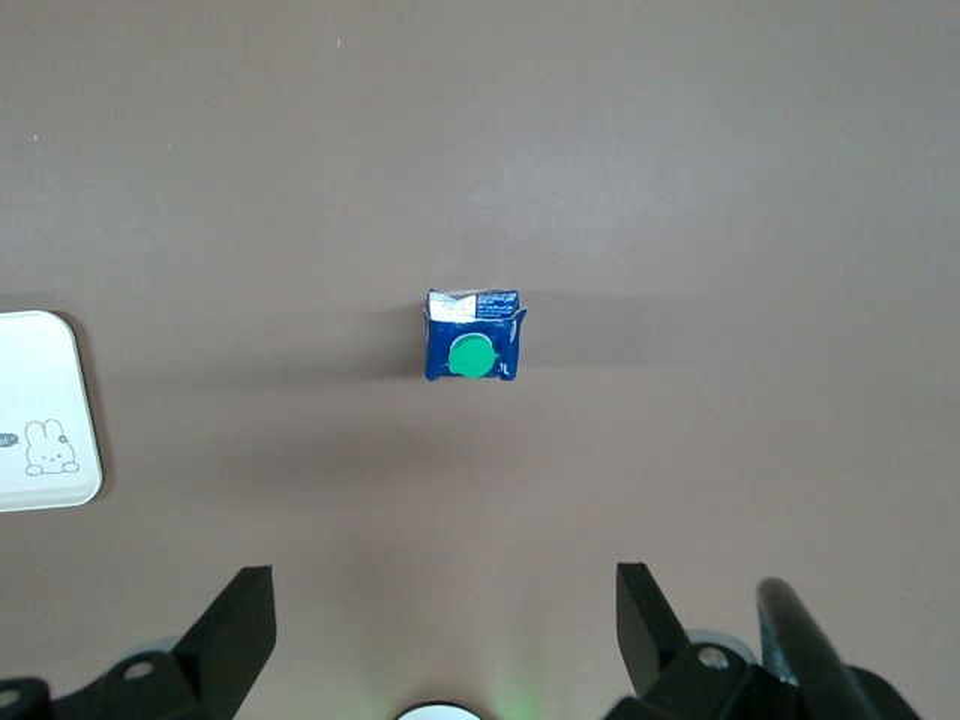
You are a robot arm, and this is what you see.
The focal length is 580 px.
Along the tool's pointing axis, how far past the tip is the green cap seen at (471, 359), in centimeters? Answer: Around 27 cm.
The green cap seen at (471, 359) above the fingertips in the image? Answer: Yes.
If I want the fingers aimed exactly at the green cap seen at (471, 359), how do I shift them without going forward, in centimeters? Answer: 0 cm right / 3 cm up.
